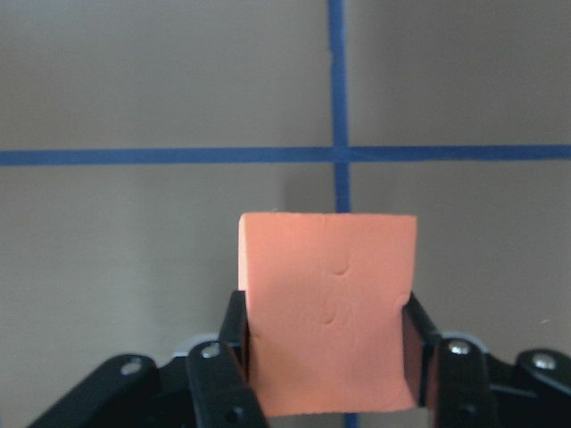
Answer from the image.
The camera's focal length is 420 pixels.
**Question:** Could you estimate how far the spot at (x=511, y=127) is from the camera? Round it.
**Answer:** The distance from the camera to the spot at (x=511, y=127) comes out to 25 centimetres.

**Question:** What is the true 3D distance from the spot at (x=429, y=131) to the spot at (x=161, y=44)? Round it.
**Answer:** The spot at (x=429, y=131) and the spot at (x=161, y=44) are 17 centimetres apart.

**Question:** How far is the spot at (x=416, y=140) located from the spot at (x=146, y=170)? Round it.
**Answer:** A string stretched from the spot at (x=416, y=140) to the spot at (x=146, y=170) would measure 17 centimetres.

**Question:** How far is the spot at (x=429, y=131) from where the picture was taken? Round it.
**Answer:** The distance between the lens and the spot at (x=429, y=131) is 25 centimetres.

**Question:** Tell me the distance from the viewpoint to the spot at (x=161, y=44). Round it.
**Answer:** In this image, the depth of the spot at (x=161, y=44) is roughly 25 centimetres.

